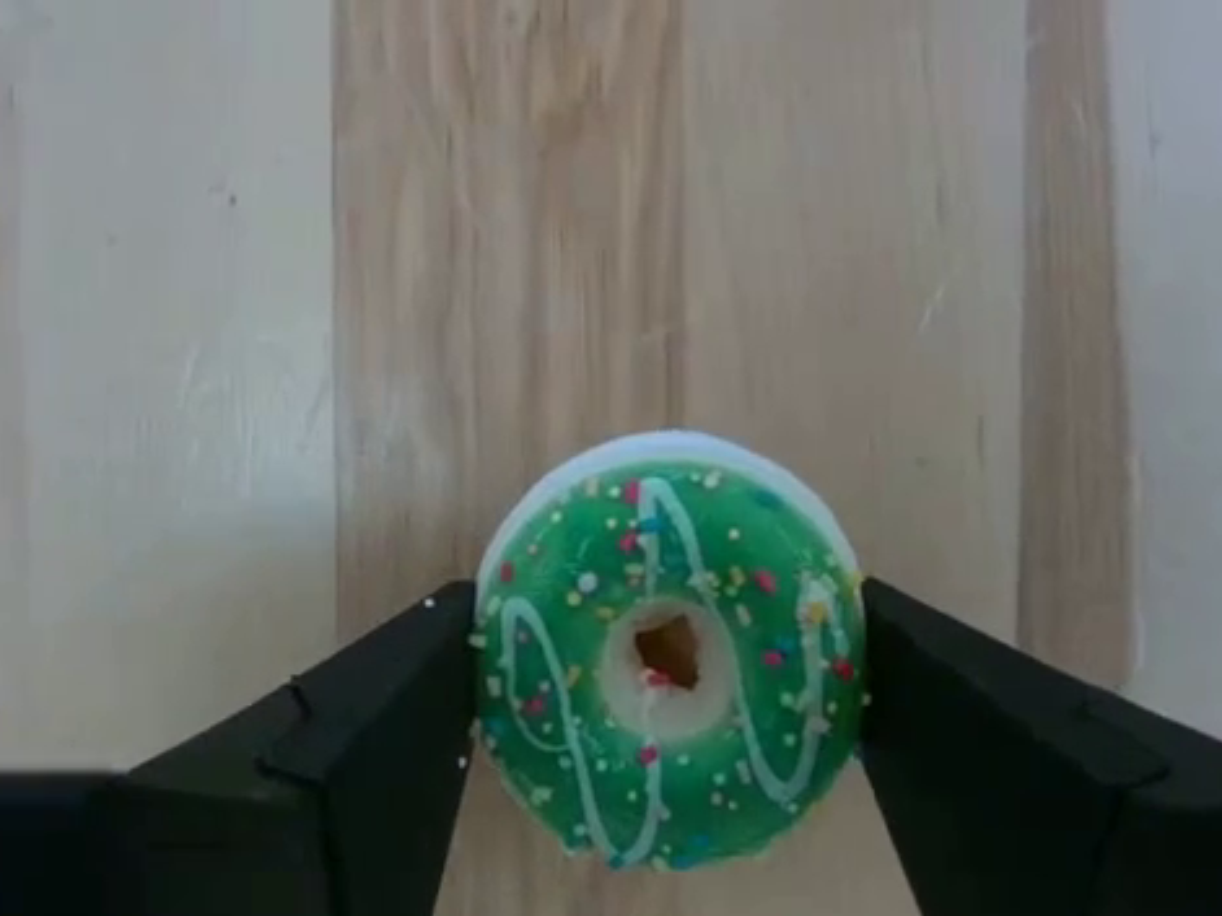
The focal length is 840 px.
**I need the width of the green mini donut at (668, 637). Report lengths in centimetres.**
4.1 cm

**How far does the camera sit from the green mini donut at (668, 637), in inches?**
3.7 in

